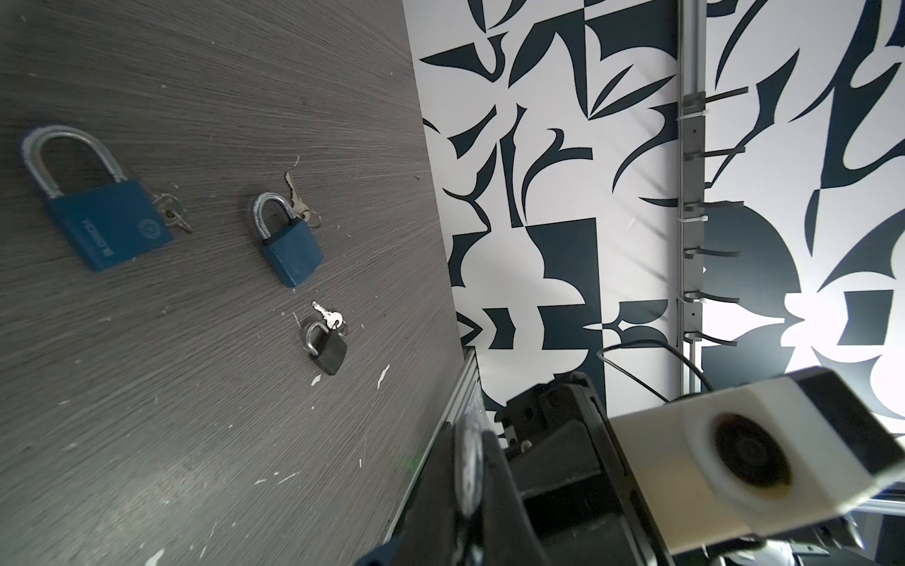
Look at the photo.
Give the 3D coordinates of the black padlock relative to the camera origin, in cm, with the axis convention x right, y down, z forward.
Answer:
(-12.9, 6.8, 29.4)
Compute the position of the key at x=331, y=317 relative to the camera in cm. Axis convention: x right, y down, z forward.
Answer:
(-13.1, 4.3, 31.4)
